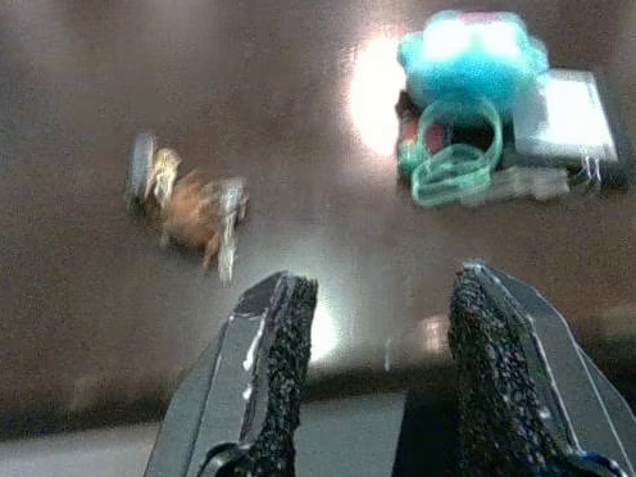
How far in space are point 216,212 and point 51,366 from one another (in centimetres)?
8.7

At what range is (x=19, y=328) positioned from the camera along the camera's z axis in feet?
0.648

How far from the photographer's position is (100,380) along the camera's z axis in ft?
0.602

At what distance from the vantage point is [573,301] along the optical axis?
0.198 m

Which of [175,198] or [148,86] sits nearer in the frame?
[175,198]

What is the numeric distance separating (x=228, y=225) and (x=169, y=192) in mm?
35

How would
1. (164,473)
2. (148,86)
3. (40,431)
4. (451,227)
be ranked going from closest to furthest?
1. (164,473)
2. (40,431)
3. (451,227)
4. (148,86)

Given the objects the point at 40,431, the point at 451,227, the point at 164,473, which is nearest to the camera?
the point at 164,473

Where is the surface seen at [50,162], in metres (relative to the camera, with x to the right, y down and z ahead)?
(-0.135, -0.039, 0.261)

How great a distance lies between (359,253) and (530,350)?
142 millimetres

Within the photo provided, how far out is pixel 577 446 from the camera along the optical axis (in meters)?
0.063

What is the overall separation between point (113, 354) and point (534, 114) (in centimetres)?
22.7

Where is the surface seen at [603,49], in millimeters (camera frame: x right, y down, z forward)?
(180, -119, 320)

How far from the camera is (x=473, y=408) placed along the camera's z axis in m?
0.088

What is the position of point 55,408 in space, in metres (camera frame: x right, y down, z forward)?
(-0.090, 0.058, 0.180)

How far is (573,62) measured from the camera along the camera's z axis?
0.310 metres

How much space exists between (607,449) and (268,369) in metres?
0.045

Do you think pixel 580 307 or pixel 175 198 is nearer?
pixel 580 307

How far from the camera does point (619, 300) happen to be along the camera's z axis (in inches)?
7.77

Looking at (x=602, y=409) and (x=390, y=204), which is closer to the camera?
(x=602, y=409)

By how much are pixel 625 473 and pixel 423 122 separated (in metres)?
0.224

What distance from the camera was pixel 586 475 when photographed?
62 millimetres

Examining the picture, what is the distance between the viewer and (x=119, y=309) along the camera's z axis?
202 millimetres
